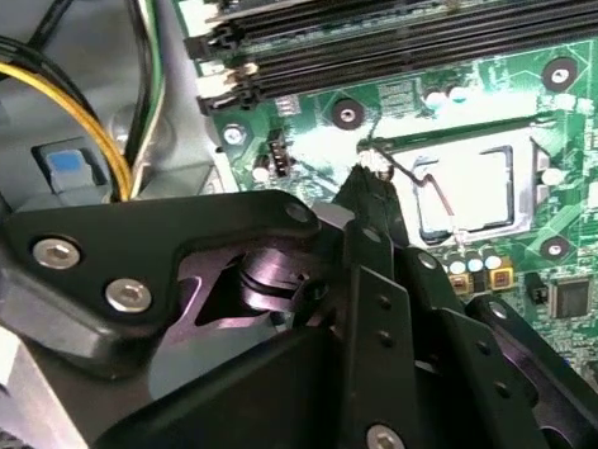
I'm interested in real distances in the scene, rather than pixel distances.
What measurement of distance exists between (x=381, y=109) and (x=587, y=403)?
0.396 ft

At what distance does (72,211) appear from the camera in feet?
0.27

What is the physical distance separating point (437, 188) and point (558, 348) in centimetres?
11.4

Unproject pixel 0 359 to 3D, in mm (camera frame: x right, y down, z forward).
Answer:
(-43, 19, 74)

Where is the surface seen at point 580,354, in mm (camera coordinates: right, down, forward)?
(140, 64, 238)

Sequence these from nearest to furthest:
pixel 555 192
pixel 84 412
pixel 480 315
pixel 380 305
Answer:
pixel 84 412
pixel 380 305
pixel 480 315
pixel 555 192

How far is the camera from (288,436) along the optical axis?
6.7 centimetres

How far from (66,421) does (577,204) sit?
0.20 m

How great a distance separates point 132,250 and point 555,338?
0.22 m

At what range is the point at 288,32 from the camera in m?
0.17

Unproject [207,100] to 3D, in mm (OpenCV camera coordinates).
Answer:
(-31, -42, 172)

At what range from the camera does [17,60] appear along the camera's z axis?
0.14 meters

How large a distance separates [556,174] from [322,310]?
0.423 feet

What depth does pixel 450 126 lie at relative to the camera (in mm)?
183

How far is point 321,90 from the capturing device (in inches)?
7.14

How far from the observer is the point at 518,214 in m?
0.20

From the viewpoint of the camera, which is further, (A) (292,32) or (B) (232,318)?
(A) (292,32)

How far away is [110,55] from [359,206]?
0.12 m

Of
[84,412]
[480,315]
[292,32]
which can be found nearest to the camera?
[84,412]

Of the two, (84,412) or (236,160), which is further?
(236,160)

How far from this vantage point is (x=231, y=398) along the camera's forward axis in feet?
0.22

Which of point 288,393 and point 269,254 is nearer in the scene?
point 288,393

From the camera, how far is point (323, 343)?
0.09 meters
